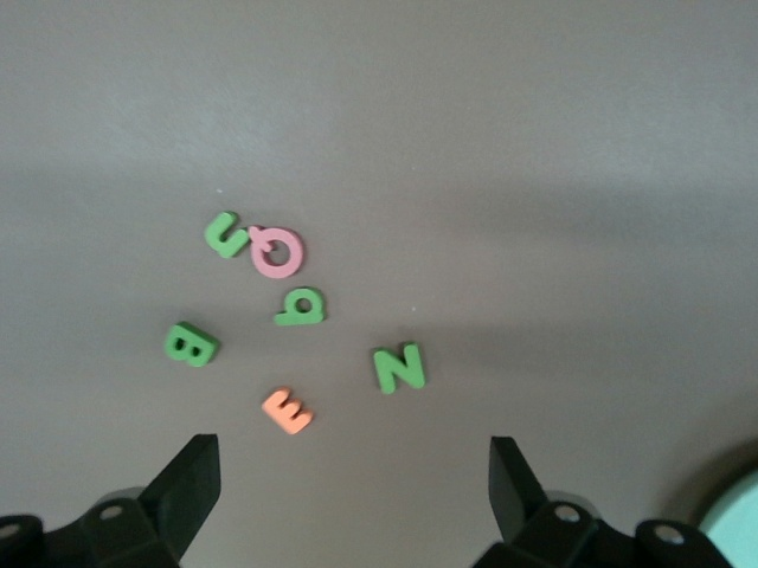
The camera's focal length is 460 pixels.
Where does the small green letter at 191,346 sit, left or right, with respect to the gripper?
Left.
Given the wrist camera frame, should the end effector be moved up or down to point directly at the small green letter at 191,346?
Up.
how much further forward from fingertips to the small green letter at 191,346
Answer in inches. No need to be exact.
Approximately 6 inches.
